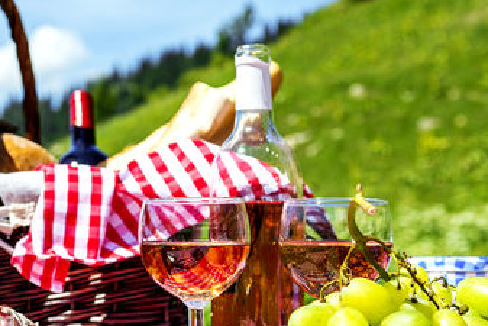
Input: Can you tell how far the red checkered napkin at (119, 200) is from the camera? Answer in a sentence.
Output: That's 107.7 centimeters.
Input: Estimate the distance between the camera and the glass bottle at (264, 264). Tell me briefly.
Output: Close to 98.8 centimeters.
Input: how far is it the red checkered napkin at (119, 200) to the glass bottle at (264, 264)
Tell me briefly.
Output: Just about 16.6 centimeters.
